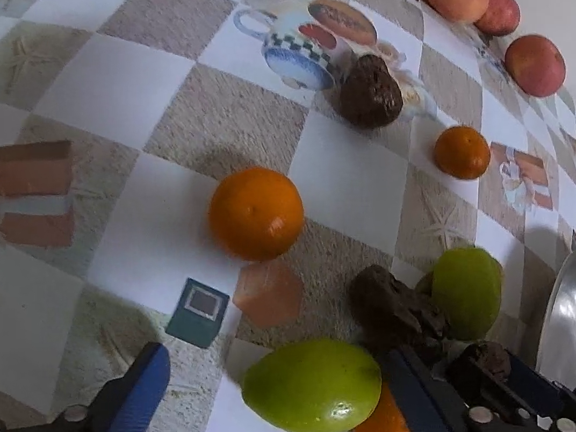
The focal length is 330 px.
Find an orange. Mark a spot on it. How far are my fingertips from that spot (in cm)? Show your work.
Where the fingertips would meet: at (275, 341), depth ≈ 13.1 cm
Orange: at (257, 206), depth ≈ 11.5 cm
Ahead = object depth − fingertip depth = 11.5 − 13.1 = -1.6 cm
Right of the fingertips ≈ -0.6 cm
Down from the fingertips ≈ -5.2 cm
Straight-line distance = √(ahead² + right² + down²) = √((-1.6)² + (-0.6)² + (-5.2)²) = 5.5 cm
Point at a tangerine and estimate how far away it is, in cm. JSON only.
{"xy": [462, 155], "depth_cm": 16.7}
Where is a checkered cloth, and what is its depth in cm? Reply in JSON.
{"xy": [164, 100], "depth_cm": 14.0}
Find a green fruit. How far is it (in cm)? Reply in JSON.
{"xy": [319, 386], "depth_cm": 10.8}
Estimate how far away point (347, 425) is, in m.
0.11
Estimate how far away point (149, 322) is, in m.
0.12
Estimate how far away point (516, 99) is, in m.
0.24
